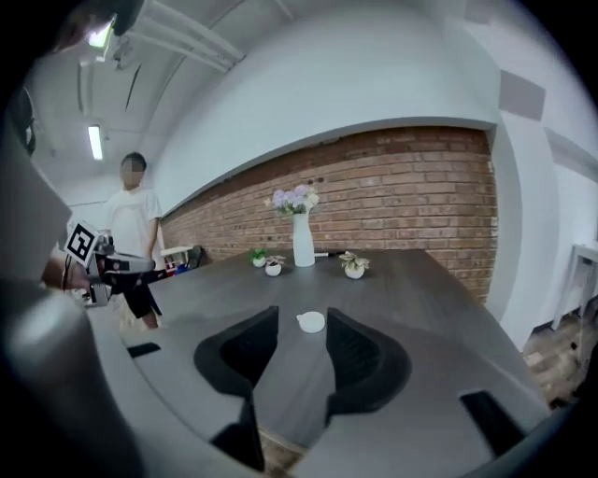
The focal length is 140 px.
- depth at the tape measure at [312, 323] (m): 0.246
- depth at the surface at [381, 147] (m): 0.626
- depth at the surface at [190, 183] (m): 1.348
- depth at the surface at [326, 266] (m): 0.591
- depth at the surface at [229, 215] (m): 1.265
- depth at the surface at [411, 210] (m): 0.619
